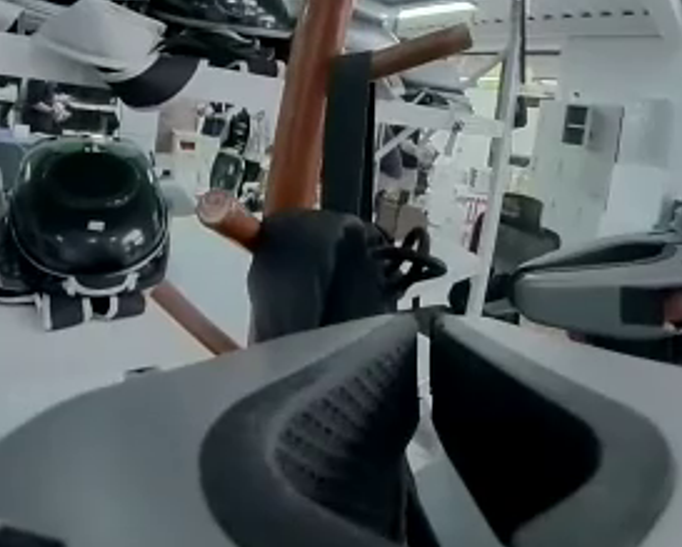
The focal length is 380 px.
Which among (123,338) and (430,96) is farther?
(430,96)

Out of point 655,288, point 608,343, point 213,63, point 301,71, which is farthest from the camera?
point 213,63

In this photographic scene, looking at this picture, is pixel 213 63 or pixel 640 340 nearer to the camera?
pixel 640 340

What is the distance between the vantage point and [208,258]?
98.8 centimetres

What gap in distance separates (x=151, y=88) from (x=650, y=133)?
4.12m

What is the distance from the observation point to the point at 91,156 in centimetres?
73.0

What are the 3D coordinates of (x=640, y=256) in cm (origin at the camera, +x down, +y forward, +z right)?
(0.2, 17.8, 16.8)

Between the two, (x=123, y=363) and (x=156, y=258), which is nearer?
(x=123, y=363)

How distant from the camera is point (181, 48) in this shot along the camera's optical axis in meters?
0.58

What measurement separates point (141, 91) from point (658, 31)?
4.42 meters

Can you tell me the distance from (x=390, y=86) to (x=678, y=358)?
790 millimetres

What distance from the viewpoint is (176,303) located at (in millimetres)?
309

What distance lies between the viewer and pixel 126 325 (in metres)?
0.67

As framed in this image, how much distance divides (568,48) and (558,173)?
159.9 cm

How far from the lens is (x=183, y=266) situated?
920 millimetres

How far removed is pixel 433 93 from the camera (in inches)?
35.59

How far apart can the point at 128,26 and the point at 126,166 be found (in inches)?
16.61

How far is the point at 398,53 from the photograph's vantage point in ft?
0.62

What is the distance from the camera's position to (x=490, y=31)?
120.81 inches

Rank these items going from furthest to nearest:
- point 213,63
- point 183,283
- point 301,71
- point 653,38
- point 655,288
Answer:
1. point 653,38
2. point 183,283
3. point 213,63
4. point 301,71
5. point 655,288

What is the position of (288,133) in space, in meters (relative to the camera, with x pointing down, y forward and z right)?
(-0.081, 0.219, -0.034)

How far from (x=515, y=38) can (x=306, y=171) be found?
3.525 feet

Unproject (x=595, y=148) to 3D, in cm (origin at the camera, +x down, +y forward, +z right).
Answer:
(-100.4, 277.9, 229.4)
